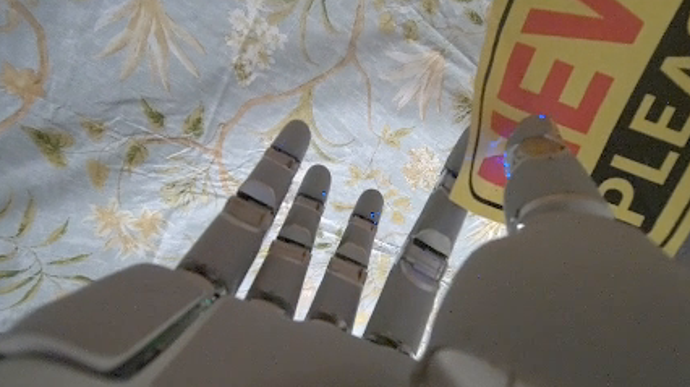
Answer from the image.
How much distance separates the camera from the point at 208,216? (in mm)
569 mm
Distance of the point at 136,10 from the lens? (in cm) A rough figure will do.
44 cm
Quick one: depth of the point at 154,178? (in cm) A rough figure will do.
52 cm
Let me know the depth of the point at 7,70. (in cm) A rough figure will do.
43 cm
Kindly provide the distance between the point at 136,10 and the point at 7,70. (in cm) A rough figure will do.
16 cm
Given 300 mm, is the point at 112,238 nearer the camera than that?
No
